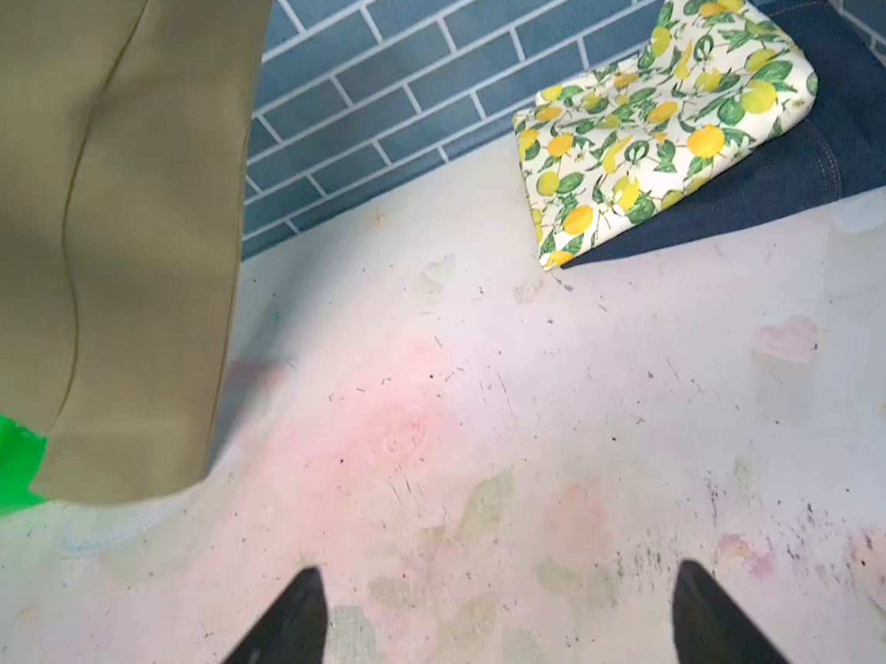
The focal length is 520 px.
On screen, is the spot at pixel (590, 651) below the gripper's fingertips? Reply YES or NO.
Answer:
YES.
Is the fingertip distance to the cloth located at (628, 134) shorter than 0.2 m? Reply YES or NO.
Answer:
NO.
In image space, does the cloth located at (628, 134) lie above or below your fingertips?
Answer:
Above.
